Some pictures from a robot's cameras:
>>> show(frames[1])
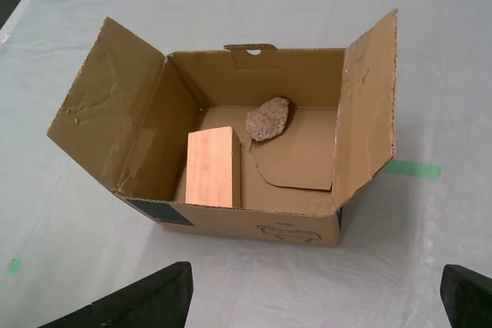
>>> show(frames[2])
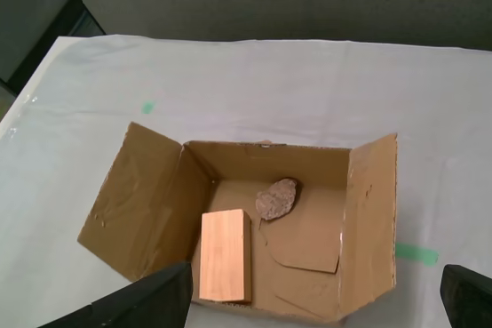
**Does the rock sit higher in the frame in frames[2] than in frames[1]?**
No

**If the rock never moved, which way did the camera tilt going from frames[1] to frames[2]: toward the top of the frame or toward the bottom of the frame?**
Toward the top of the frame

